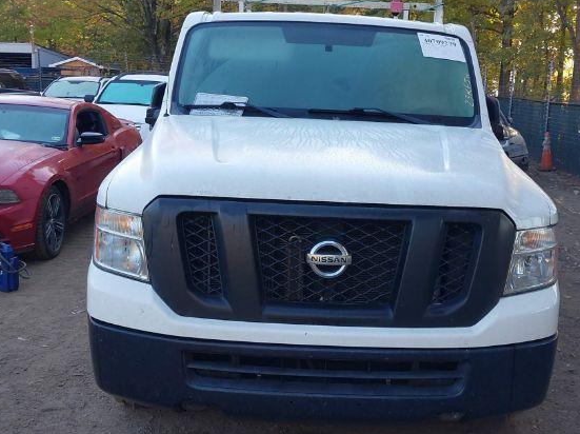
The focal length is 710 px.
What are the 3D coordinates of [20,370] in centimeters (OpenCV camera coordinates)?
(-161, 92, 434)

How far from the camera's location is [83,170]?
301 inches

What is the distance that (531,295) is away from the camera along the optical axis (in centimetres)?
296

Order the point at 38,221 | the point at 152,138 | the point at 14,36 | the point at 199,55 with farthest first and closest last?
the point at 14,36, the point at 38,221, the point at 199,55, the point at 152,138

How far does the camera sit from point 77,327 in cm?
511

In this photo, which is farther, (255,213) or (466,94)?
(466,94)

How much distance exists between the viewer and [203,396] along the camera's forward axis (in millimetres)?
2876

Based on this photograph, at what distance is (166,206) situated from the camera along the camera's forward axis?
2.86 meters

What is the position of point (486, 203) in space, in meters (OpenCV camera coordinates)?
(0.79, -0.05, 2.84)

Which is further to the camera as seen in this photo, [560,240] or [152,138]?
[560,240]

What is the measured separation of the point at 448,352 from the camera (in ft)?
9.25

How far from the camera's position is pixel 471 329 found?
2843 millimetres

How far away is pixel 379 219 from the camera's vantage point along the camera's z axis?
2.79 meters

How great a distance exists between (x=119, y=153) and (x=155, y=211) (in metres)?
6.36

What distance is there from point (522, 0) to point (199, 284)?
18084 millimetres

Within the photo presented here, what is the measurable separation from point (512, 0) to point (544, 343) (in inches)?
710

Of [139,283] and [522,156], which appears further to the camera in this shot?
[522,156]

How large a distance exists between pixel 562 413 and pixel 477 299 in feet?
5.10

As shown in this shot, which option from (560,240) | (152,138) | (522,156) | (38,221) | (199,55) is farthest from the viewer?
(522,156)

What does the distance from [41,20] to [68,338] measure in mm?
25719

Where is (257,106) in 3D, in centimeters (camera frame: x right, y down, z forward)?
(-18, -63, 408)

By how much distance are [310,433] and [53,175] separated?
13.9ft

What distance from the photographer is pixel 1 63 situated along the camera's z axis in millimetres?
38016
